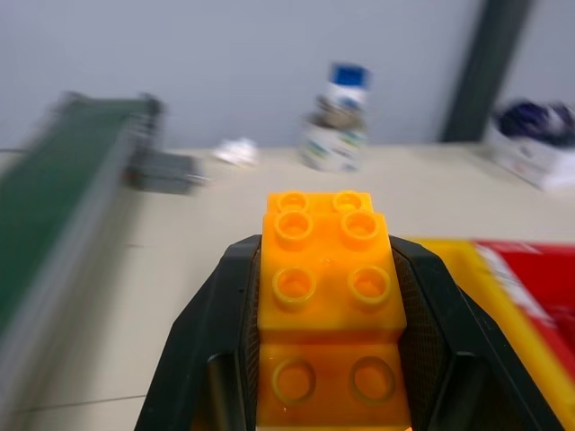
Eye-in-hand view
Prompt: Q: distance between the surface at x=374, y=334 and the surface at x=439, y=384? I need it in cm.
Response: ~1.6 centimeters

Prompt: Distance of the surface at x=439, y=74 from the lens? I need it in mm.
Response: ~754 millimeters

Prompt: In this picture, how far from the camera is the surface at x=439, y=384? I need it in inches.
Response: ~2.4 inches

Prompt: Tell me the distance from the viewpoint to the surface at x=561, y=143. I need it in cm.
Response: ~47.7 centimeters

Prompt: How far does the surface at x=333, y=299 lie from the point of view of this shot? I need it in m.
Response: ~0.077 meters

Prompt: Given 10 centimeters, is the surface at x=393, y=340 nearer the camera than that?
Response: yes

